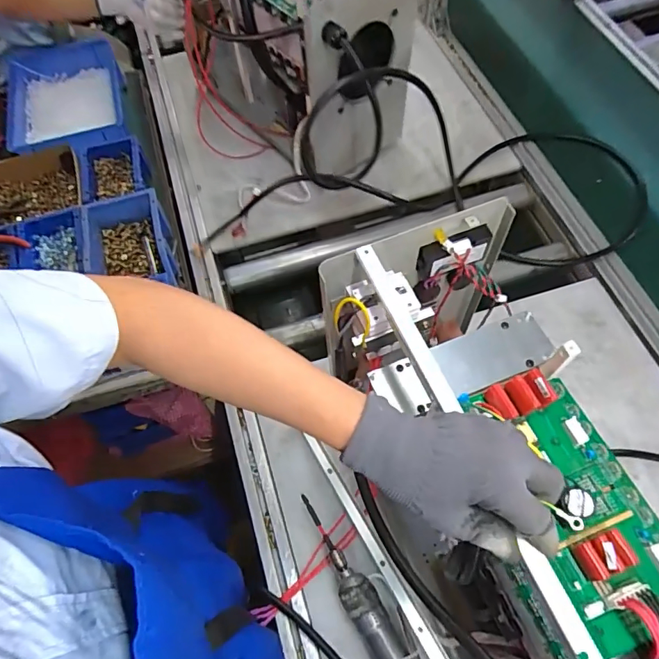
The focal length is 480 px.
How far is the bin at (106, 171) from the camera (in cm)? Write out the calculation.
Edges: (79, 186), (149, 169)
True size ≈ 12.7 cm
Size in the image = sqrt((149 - 79)^2 + (186 - 169)^2) = 72 px
Depth = focal length * true size / size in the image = 480 * 12.7 / 72 = 84.7 cm
